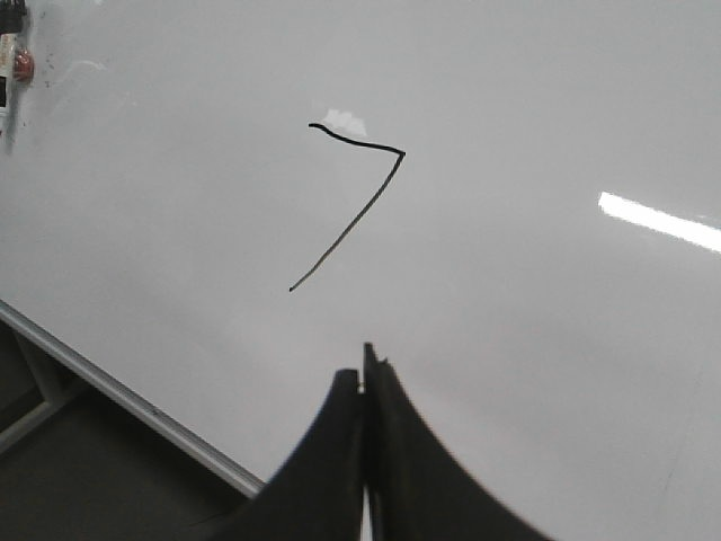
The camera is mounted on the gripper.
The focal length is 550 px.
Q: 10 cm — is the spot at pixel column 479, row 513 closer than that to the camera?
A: yes
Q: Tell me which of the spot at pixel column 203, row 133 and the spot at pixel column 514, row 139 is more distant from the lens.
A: the spot at pixel column 203, row 133
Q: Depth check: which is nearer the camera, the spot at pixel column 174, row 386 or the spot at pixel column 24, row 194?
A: the spot at pixel column 174, row 386
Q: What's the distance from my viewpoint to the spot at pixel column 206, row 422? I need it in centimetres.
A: roughly 45.6 cm
